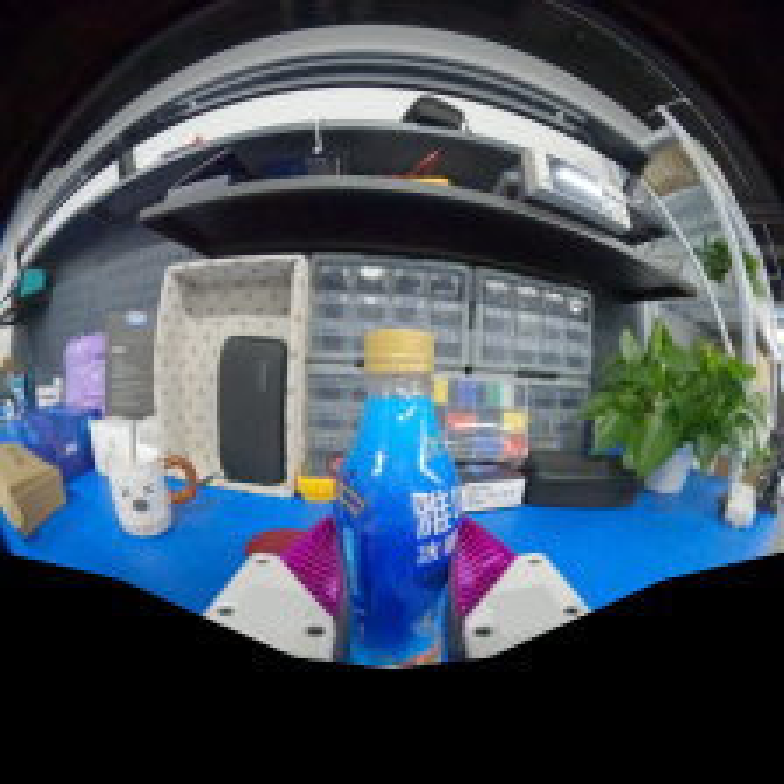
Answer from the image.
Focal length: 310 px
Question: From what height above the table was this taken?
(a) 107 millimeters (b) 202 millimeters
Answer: b

